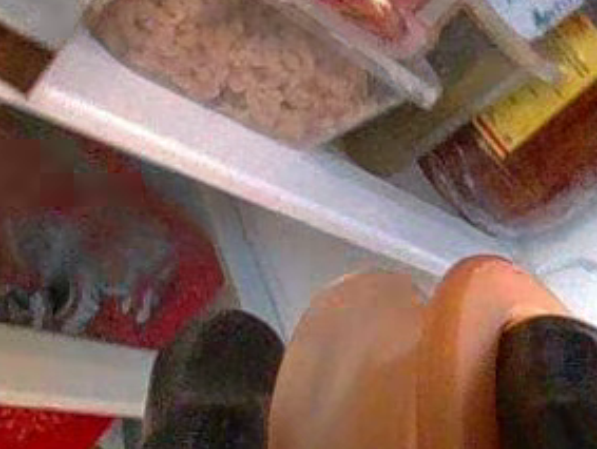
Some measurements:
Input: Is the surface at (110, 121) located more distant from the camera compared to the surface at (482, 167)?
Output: No.
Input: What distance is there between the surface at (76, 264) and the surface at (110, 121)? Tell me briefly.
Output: Approximately 274 millimeters.
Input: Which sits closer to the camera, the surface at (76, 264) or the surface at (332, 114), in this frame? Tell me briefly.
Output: It looks like the surface at (332, 114) is nearer.
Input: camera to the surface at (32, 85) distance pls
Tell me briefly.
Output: The depth is 185 millimeters.
